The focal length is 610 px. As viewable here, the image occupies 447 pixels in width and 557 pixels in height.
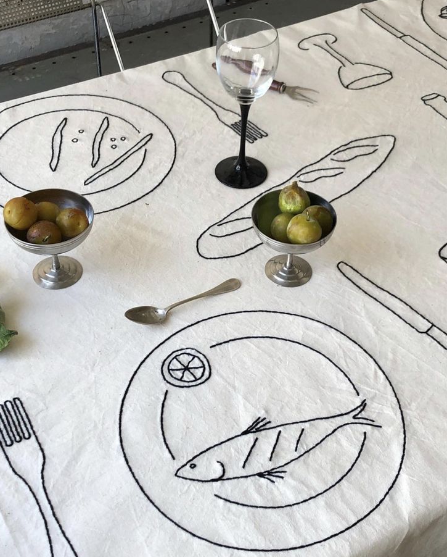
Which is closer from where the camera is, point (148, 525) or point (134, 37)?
point (148, 525)

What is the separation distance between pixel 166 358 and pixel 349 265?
339 millimetres

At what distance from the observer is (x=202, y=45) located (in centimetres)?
256

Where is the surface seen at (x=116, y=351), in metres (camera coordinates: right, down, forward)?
(-0.15, 0.10, 0.83)

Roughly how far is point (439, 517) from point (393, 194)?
0.58 m

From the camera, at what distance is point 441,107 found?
4.25 ft

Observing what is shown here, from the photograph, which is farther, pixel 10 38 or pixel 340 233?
pixel 10 38

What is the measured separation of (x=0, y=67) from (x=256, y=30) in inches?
65.6

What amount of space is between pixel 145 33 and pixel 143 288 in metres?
2.06

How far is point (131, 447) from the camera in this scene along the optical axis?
2.40 ft

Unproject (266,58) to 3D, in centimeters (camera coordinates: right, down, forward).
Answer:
(7, -37, 102)

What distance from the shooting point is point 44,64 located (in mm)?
2474

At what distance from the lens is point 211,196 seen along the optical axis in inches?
42.1

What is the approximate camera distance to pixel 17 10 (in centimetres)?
211

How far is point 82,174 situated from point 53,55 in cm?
167

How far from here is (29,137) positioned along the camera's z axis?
1161mm

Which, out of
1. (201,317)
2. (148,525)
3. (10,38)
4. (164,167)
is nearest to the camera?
(148,525)

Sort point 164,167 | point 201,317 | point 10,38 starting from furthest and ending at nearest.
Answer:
1. point 10,38
2. point 164,167
3. point 201,317

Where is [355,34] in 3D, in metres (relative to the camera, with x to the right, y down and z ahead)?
(0.33, -0.60, 1.49)

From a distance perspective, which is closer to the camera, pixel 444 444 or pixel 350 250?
pixel 444 444

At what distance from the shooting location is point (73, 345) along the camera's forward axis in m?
0.84

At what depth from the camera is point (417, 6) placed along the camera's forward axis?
1.59 meters

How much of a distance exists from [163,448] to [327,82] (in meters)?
0.94
